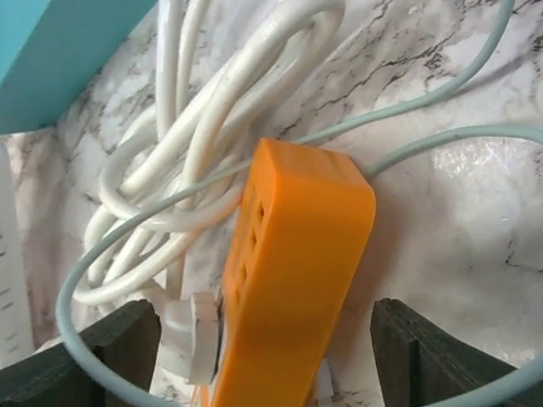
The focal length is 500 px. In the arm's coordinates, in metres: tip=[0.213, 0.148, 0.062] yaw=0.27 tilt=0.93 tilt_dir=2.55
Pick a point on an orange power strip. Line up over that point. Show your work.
Orange power strip: pixel (294, 271)
Spot straight below the gripper: (264, 313)
Error right in the image ≈ 0.011 m
Error up in the image ≈ 0.015 m
Image right, in the arm's axes = (cos(yaw), sin(yaw)) = (cos(0.27), sin(0.27)) = (0.964, 0.267)
Image up, in the arm's axes = (-sin(yaw), cos(yaw)) = (-0.267, 0.964)
Move = error right × image right + error up × image up = 0.011 × (0.964, 0.267) + 0.015 × (-0.267, 0.964) = (0.007, 0.017) m
Target = tip + move = (0.213, 0.148) + (0.007, 0.017) = (0.220, 0.165) m
Distance to move = √(0.007² + 0.017²) = 0.018 m
Already lined up (within 0.02 m)? 0.018 < 0.02, so yes
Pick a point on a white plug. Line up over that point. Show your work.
White plug: pixel (195, 336)
Spot straight below the gripper: (264, 313)
Error right in the image ≈ -0.029 m
Error up in the image ≈ -0.014 m
Image right, in the arm's axes = (cos(yaw), sin(yaw)) = (cos(0.27), sin(0.27)) = (0.964, 0.267)
Image up, in the arm's axes = (-sin(yaw), cos(yaw)) = (-0.267, 0.964)
Move = error right × image right + error up × image up = -0.029 × (0.964, 0.267) + (-0.014) × (-0.267, 0.964) = (-0.024, -0.021) m
Target = tip + move = (0.213, 0.148) + (-0.024, -0.021) = (0.189, 0.127) m
Distance to move = √((-0.024)² + (-0.021)²) = 0.032 m
Already lined up (within 0.02 m)? 0.032 ≥ 0.02, so no
